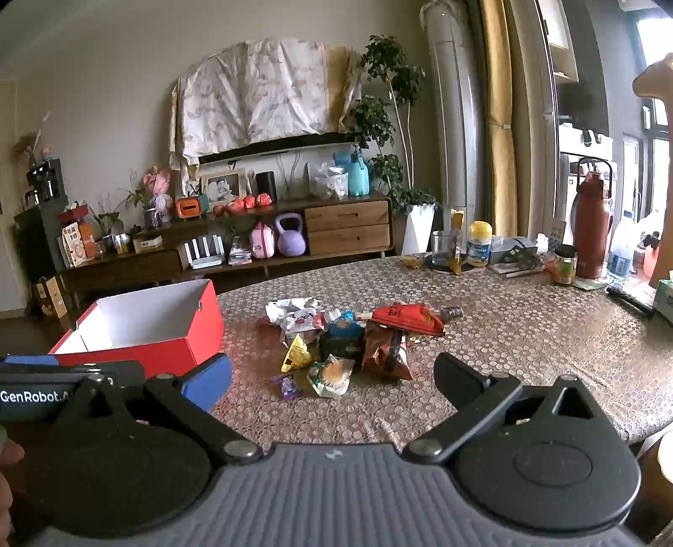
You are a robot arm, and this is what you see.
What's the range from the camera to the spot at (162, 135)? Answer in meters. 1.853 metres.
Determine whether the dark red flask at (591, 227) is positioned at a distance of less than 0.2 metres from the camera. No.
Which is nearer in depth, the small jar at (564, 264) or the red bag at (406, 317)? The red bag.
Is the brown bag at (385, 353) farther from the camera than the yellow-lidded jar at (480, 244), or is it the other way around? The yellow-lidded jar.
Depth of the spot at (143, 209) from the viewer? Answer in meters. 1.981 metres.
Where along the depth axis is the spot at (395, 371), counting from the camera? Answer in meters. 0.413 metres.
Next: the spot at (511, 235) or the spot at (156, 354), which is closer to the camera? The spot at (156, 354).
